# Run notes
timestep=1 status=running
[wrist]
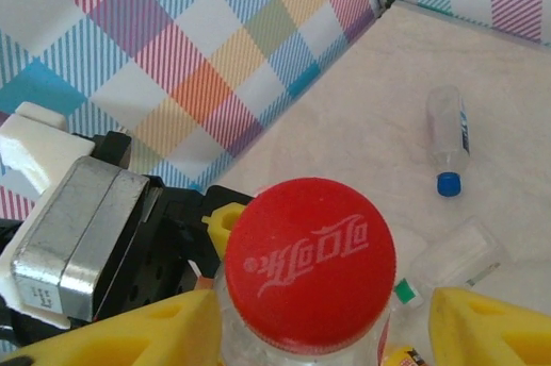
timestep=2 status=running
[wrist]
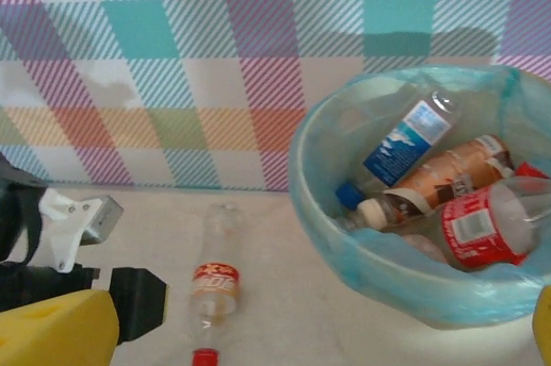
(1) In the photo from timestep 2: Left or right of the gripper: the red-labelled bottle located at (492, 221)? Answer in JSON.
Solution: {"estimate": "right"}
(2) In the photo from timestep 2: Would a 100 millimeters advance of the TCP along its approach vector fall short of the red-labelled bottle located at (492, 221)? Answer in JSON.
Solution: {"estimate": true}
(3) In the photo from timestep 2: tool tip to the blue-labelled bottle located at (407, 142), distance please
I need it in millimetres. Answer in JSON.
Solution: {"estimate_mm": 350}
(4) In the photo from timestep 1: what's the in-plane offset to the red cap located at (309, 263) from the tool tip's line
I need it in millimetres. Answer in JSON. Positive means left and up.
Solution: {"left_mm": 3, "up_mm": 25}
